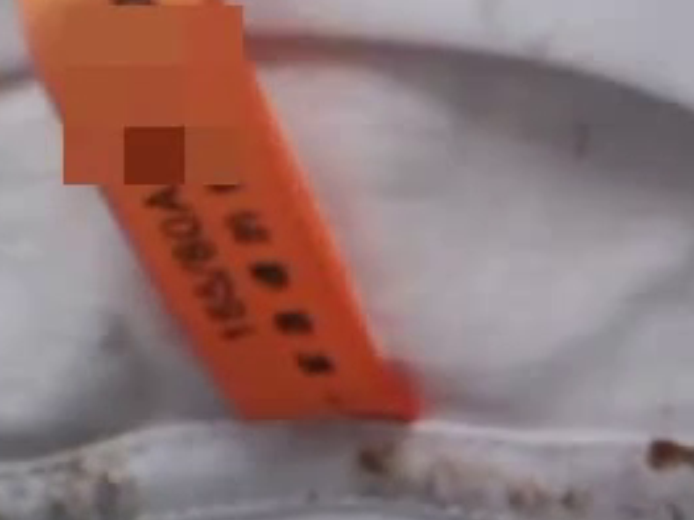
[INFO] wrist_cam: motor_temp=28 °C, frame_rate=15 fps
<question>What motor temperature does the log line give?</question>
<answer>The log line gives a motor temperature of 28 °C.</answer>
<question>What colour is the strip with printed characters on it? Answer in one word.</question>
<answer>Orange</answer>
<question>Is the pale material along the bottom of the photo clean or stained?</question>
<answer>It is stained, with several brownish spots on it.</answer>
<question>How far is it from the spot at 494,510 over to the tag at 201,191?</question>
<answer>Roughly 39 mm</answer>
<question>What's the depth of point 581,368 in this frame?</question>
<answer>Roughly 109 mm</answer>
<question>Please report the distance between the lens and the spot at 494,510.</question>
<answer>Roughly 111 mm</answer>
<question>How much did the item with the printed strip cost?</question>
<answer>I can't tell what it cost from the photo.</answer>
